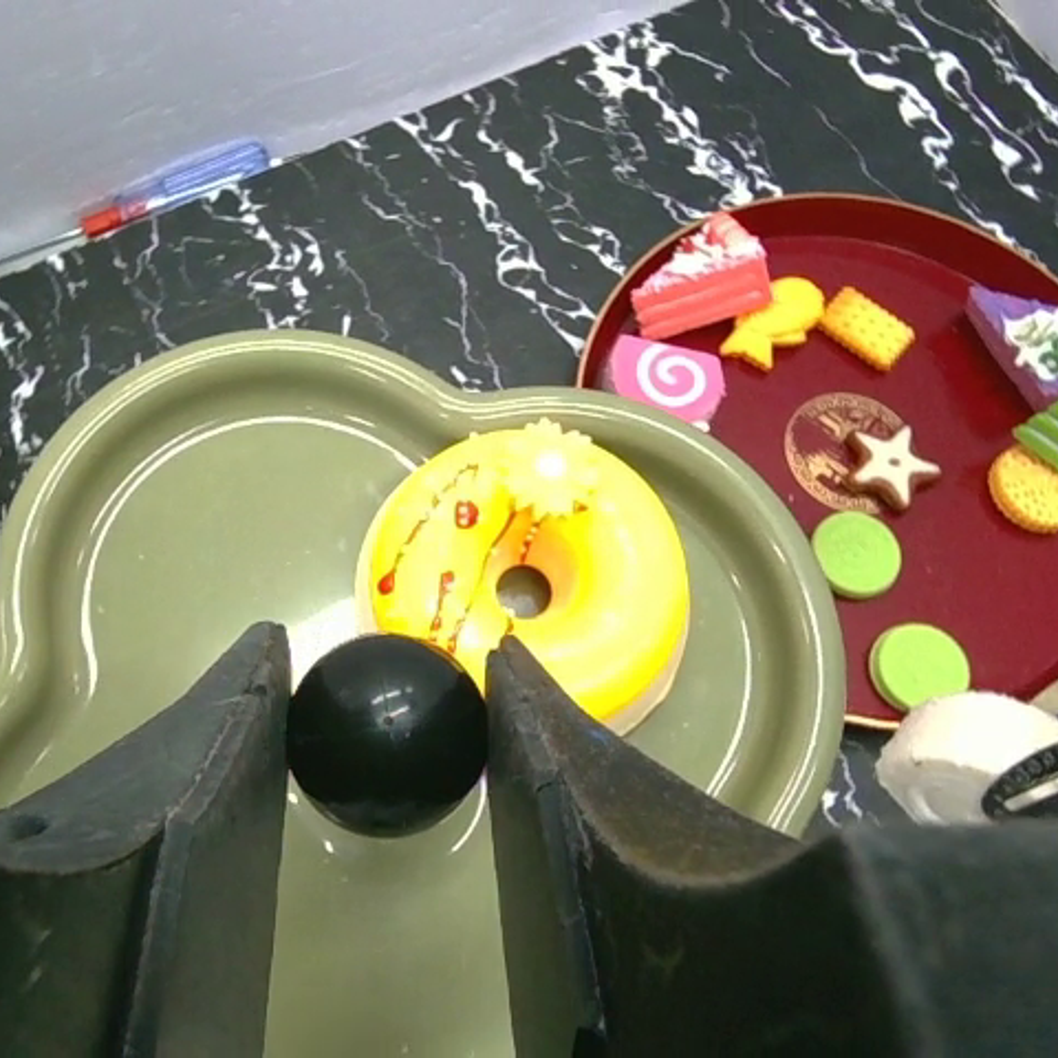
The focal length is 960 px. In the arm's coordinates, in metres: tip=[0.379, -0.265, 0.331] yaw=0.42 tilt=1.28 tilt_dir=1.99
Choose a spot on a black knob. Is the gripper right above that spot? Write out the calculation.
Black knob: pixel (384, 728)
Spot straight below the gripper: (388, 651)
Error right in the picture ≈ -0.001 m
Error up in the picture ≈ -0.016 m
Picture right, in the arm's axes = (cos(yaw), sin(yaw)) = (cos(0.42), sin(0.42)) = (0.913, 0.408)
Picture up, in the arm's axes = (-sin(yaw), cos(yaw)) = (-0.408, 0.913)
Move = error right × picture right + error up × picture up = -0.001 × (0.913, 0.408) + (-0.016) × (-0.408, 0.913) = (0.006, -0.015) m
Target = tip + move = (0.379, -0.265) + (0.006, -0.015) = (0.385, -0.280) m
Length of the move = √(0.006² + (-0.015)²) = 0.016 m
Lined up (within 0.02 m)? 0.016 < 0.02, so yes
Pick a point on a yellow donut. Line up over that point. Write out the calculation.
Yellow donut: pixel (521, 497)
Spot straight below the gripper: (388, 651)
Error right in the picture ≈ 0.025 m
Error up in the picture ≈ 0.037 m
Picture right, in the arm's axes = (cos(yaw), sin(yaw)) = (cos(0.42), sin(0.42)) = (0.913, 0.408)
Picture up, in the arm's axes = (-sin(yaw), cos(yaw)) = (-0.408, 0.913)
Move = error right × picture right + error up × picture up = 0.025 × (0.913, 0.408) + 0.037 × (-0.408, 0.913) = (0.008, 0.044) m
Target = tip + move = (0.379, -0.265) + (0.008, 0.044) = (0.387, -0.221) m
Length of the move = √(0.008² + 0.044²) = 0.045 m
Already lined up (within 0.02 m)? 0.045 ≥ 0.02, so no
